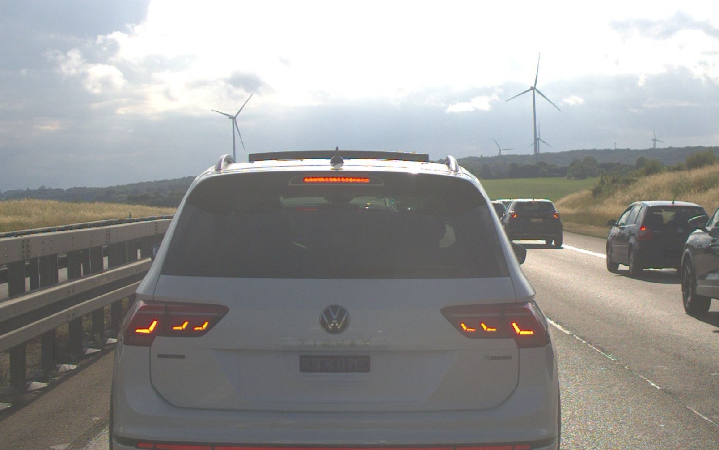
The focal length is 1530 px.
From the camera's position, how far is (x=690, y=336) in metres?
16.4

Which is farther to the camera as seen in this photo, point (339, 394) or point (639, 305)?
point (639, 305)

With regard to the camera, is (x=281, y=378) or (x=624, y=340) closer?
(x=281, y=378)

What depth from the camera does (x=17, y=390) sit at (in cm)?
1299

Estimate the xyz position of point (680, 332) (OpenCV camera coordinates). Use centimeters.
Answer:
(357, 118, 1704)

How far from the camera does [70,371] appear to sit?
13.6 metres

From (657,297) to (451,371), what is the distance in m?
17.6

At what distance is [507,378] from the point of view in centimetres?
559

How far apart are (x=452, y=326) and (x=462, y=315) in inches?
2.3

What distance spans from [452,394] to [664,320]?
13263mm

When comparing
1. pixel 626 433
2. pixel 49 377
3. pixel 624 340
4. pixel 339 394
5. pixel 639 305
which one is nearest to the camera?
pixel 339 394

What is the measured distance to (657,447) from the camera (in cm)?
918

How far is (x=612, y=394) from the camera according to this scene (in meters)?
11.5

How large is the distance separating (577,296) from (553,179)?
1743cm

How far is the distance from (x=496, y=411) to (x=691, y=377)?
7.52m

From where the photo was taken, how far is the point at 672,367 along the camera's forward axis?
43.8 ft

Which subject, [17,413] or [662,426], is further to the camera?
[17,413]

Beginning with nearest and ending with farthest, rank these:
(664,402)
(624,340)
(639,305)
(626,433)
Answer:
(626,433) → (664,402) → (624,340) → (639,305)

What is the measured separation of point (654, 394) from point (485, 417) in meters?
6.20

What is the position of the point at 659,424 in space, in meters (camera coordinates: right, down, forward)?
(1.97, 1.30, 10.06)

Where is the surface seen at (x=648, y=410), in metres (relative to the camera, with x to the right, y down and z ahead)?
(2.02, 1.29, 10.73)

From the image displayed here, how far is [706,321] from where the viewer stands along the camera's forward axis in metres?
18.3

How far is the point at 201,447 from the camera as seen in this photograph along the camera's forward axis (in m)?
5.55
